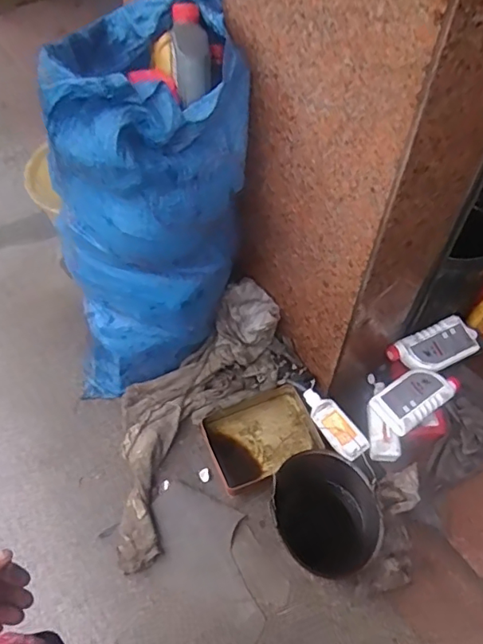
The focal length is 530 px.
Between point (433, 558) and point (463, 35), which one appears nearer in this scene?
point (463, 35)

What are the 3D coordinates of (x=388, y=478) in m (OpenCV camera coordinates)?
(0.360, 0.394, 1.253)

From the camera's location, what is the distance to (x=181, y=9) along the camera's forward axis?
0.985 m

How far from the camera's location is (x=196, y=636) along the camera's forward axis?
1.124 m

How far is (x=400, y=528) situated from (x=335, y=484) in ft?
0.595

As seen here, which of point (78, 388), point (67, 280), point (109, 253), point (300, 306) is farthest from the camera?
point (67, 280)

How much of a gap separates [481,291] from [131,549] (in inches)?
44.42

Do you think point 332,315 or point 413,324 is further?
point 413,324

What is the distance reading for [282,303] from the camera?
4.441ft

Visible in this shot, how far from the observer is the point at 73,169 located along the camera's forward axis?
979 mm

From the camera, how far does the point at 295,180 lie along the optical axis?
1.065 meters

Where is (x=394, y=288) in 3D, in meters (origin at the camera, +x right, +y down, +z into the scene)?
(0.328, -0.060, 1.149)

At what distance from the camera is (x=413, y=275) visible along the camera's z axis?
3.780 feet

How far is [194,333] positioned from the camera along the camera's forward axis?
1318 mm

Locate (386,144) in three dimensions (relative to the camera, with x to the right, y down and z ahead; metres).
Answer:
(0.216, -0.256, 0.823)

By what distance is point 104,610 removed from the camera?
45.56 inches

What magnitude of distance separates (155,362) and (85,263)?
0.333m

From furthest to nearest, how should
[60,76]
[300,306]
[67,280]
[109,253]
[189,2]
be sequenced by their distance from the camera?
[67,280]
[300,306]
[109,253]
[189,2]
[60,76]

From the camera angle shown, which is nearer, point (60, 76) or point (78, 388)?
point (60, 76)

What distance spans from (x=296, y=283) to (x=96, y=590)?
86.1 centimetres

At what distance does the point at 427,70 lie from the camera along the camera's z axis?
0.717 metres

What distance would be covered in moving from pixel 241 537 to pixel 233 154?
0.861 metres

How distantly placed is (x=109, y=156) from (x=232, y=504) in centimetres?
83.0
